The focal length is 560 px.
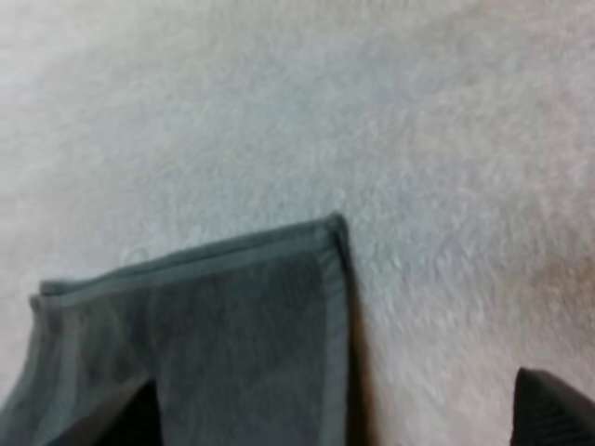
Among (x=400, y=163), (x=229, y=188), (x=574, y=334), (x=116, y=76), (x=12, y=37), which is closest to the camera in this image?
(x=574, y=334)

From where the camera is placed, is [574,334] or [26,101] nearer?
[574,334]

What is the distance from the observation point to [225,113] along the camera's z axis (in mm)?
369

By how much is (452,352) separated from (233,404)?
0.134 meters

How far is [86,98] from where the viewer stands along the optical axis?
17.91 inches

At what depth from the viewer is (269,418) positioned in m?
0.314

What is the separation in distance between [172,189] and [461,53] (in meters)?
0.206

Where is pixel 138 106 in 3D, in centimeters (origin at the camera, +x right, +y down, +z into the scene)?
(-12.1, -9.2, 41.7)

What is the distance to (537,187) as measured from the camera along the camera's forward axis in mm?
255

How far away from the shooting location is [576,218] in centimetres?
24.4

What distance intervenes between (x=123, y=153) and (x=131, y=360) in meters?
0.151

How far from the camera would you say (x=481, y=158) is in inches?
10.68

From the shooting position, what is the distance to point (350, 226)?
30.5 centimetres

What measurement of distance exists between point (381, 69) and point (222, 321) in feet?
0.566

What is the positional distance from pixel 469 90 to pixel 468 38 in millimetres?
27

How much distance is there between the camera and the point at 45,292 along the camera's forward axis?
1.486 feet

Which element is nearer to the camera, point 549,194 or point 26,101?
point 549,194

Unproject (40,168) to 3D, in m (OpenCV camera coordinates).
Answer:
(-0.221, -0.053, 0.479)

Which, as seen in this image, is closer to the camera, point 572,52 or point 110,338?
point 572,52

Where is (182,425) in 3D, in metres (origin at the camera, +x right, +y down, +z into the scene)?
(-0.074, 0.118, 0.347)

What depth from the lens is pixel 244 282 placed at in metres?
0.339

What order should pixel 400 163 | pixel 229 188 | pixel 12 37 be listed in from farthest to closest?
pixel 12 37 > pixel 229 188 > pixel 400 163

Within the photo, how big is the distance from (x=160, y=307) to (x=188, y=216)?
2.46 inches
